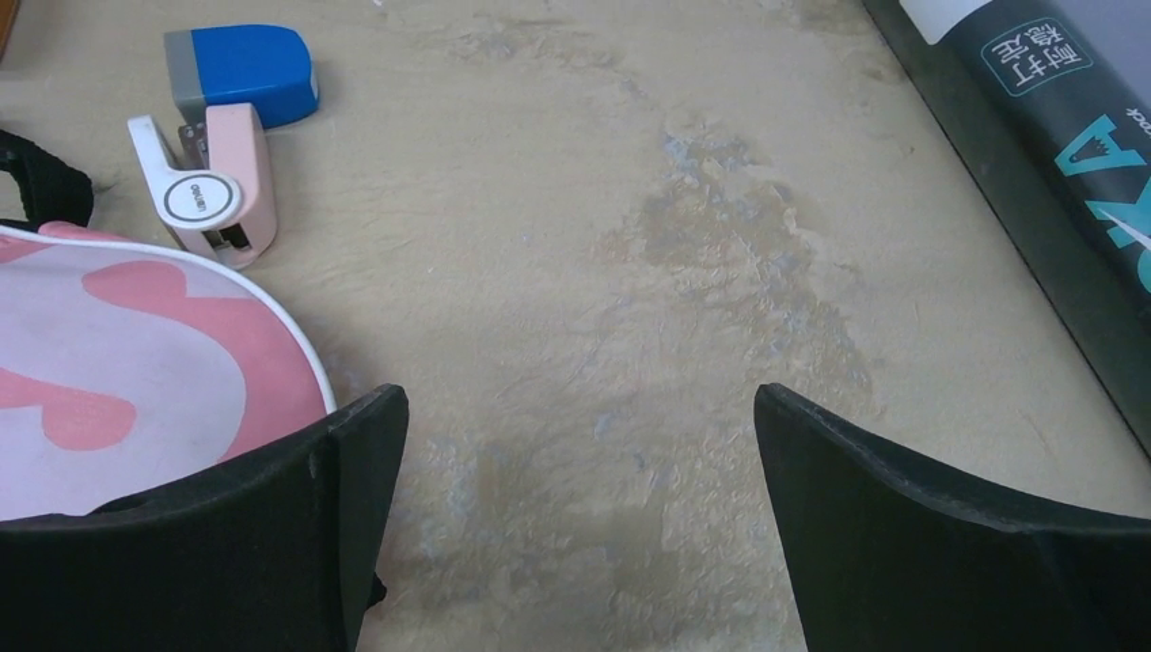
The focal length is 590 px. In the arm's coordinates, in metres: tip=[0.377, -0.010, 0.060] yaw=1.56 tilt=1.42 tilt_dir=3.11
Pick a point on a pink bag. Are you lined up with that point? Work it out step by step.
Pink bag: pixel (162, 372)
Where the gripper would land if it went straight down: (564, 464)
Gap right in the picture ≈ -0.114 m
Gap up in the picture ≈ 0.010 m
Picture right, in the arm's axes = (cos(yaw), sin(yaw)) = (cos(1.56), sin(1.56)) = (0.011, 1.000)
Picture up, in the arm's axes = (-sin(yaw), cos(yaw)) = (-1.000, 0.011)
Move = gap right × picture right + gap up × picture up = -0.114 × (0.011, 1.000) + 0.010 × (-1.000, 0.011) = (-0.011, -0.114) m
New position = tip + move = (0.377, -0.010) + (-0.011, -0.114) = (0.366, -0.124) m
Distance to move = √((-0.011)² + (-0.114)²) = 0.115 m
Lined up (within 0.02 m)? 0.115 ≥ 0.02, so no
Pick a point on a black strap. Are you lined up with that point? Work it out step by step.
Black strap: pixel (57, 197)
Where the gripper would land if it went straight down: (564, 464)
Gap right in the picture ≈ -0.175 m
Gap up in the picture ≈ 0.078 m
Picture right, in the arm's axes = (cos(yaw), sin(yaw)) = (cos(1.56), sin(1.56)) = (0.011, 1.000)
Picture up, in the arm's axes = (-sin(yaw), cos(yaw)) = (-1.000, 0.011)
Move = gap right × picture right + gap up × picture up = -0.175 × (0.011, 1.000) + 0.078 × (-1.000, 0.011) = (-0.080, -0.174) m
New position = tip + move = (0.377, -0.010) + (-0.080, -0.174) = (0.297, -0.184) m
Distance to move = √((-0.080)² + (-0.174)²) = 0.192 m
Lined up (within 0.02 m)? 0.192 ≥ 0.02, so no
